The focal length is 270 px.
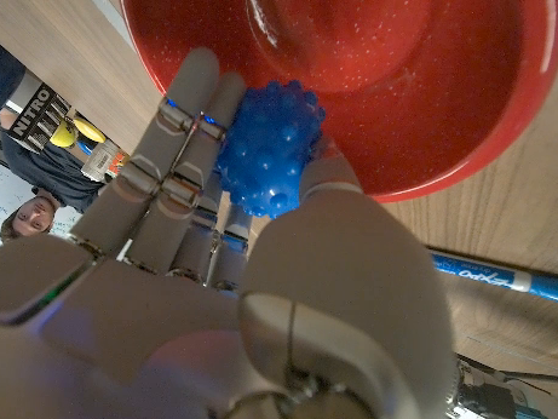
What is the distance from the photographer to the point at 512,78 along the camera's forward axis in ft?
0.292

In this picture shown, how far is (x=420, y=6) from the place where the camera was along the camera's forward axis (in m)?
0.125

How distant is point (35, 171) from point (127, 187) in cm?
155.1

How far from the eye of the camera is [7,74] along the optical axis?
1.356 ft

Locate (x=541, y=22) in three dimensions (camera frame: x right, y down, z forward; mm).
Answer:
(58, -39, 73)

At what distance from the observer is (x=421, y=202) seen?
246 millimetres

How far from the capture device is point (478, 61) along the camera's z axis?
0.362 ft

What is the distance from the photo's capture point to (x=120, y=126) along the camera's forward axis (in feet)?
1.176

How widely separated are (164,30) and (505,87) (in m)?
0.137

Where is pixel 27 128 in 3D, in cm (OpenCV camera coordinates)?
(-44.7, -13.3, 40.9)

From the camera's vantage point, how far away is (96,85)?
0.932 ft

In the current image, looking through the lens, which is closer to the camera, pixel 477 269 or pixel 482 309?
pixel 477 269

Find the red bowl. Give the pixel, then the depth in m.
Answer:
[420, 74], 0.142 m

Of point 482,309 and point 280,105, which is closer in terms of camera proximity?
point 280,105

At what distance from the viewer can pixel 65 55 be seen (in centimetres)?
25.3

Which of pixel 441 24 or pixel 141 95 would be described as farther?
pixel 141 95

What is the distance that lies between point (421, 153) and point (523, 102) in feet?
0.172

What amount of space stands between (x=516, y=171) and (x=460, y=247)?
0.117 m

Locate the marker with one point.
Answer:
[506,279]

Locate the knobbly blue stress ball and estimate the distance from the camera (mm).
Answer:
(268, 148), 108 mm
